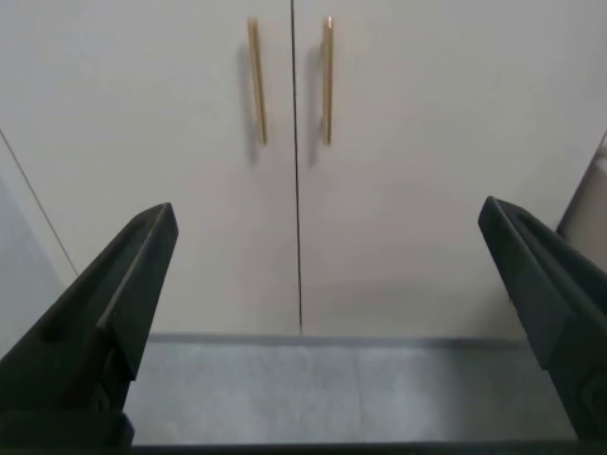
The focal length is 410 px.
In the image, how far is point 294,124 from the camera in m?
0.53

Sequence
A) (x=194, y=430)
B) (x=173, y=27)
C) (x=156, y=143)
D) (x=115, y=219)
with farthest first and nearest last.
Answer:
(x=194, y=430) → (x=115, y=219) → (x=156, y=143) → (x=173, y=27)

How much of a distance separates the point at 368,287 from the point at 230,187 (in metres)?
0.30

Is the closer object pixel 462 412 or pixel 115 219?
pixel 115 219

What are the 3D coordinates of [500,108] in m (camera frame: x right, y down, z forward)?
(0.240, -0.147, 0.504)

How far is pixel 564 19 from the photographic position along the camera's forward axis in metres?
0.44

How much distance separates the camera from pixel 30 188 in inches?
23.66

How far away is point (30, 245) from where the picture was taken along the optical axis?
0.65m

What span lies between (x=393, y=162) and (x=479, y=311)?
0.37 meters

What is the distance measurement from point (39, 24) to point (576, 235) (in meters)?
0.76

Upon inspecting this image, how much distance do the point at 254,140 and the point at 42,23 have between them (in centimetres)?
27.0

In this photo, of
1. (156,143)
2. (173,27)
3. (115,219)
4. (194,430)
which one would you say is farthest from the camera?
(194,430)

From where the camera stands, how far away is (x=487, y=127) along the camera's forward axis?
521 millimetres

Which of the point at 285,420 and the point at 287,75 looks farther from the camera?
the point at 285,420

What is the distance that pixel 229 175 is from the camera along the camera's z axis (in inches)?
22.70

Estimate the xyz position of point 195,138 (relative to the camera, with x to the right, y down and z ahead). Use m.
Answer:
(-0.144, -0.118, 0.539)

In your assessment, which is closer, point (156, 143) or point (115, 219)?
point (156, 143)

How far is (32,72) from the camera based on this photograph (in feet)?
1.60

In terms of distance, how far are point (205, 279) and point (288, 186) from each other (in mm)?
251

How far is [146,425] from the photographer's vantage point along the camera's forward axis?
78.4 cm

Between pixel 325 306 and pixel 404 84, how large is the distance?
42.4 cm

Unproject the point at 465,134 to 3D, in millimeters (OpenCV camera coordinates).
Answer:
(208, -119, 528)

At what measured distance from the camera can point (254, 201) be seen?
606 millimetres
